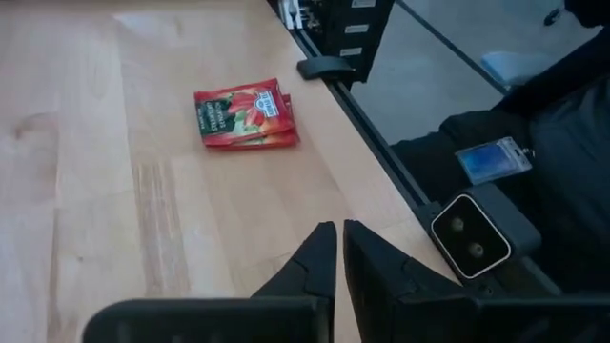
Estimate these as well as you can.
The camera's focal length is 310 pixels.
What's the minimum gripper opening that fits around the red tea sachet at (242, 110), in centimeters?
I'd say 7.2 cm.
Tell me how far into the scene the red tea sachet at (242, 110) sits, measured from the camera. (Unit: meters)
Somewhere near 0.258 m.
